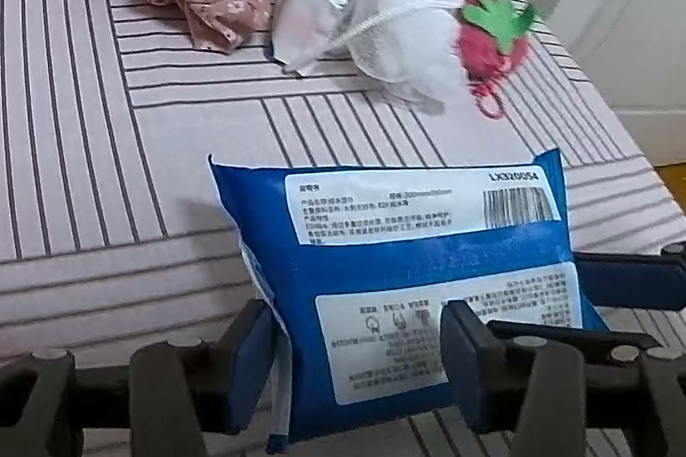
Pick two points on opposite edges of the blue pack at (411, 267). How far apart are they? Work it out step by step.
Physical size: about 7.1 cm
Endpoints: (391, 168), (441, 406)
Size in pixels = sqrt((441 - 391)^2 + (406 - 168)^2) = 243 px
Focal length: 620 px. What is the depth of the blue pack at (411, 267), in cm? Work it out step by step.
Distance = focal length * physical size / size in pixels = 620 * 7.1 / 243 = 18.1 cm
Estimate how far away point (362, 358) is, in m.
0.160
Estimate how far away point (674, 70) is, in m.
1.111
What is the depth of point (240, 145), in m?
0.238
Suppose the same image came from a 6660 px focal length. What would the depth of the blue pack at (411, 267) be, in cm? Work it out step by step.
Distance = focal length * physical size / size in pixels = 6660 * 7.1 / 243 = 194.6 cm
